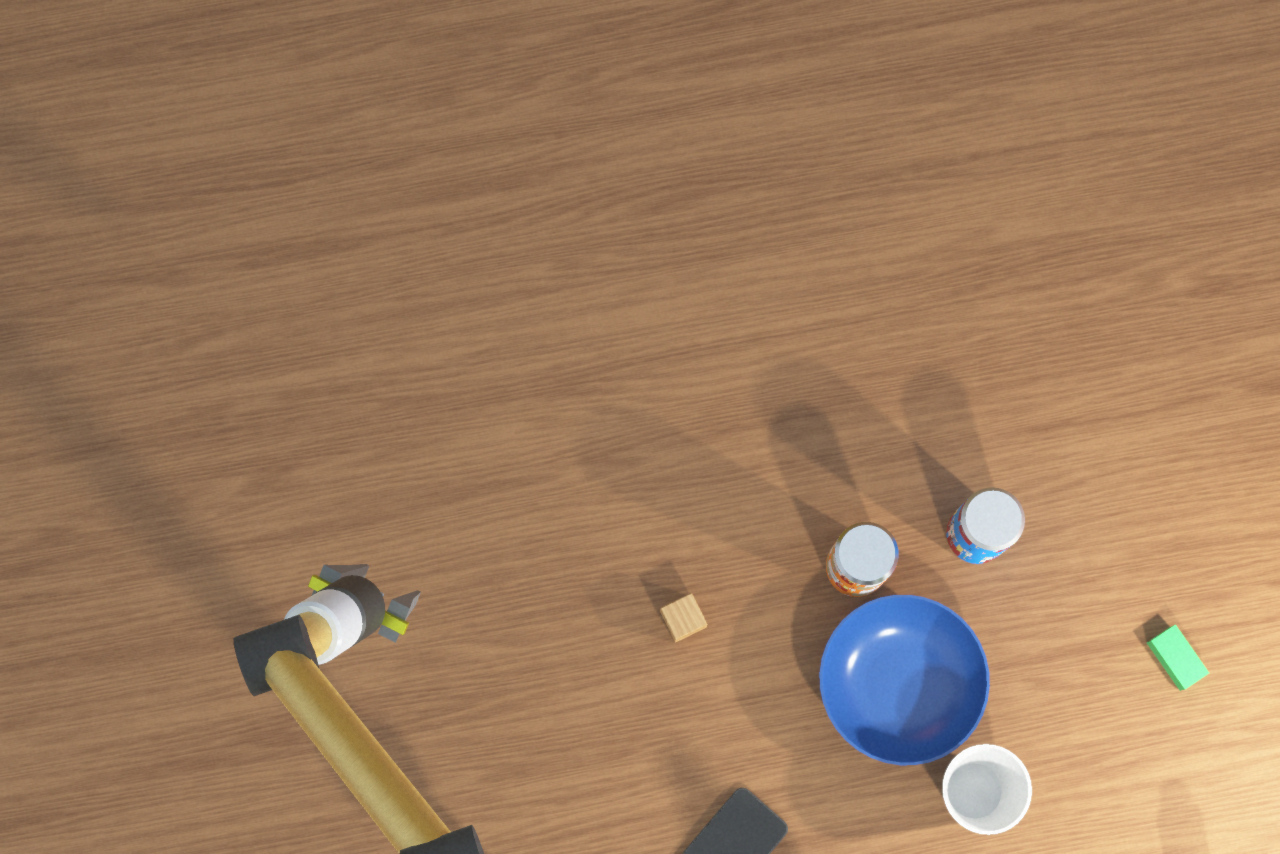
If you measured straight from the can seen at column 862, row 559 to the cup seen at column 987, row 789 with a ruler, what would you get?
approximately 30 centimetres
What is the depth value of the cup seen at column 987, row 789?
approximately 236 centimetres
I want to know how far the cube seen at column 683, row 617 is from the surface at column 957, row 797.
approximately 35 centimetres
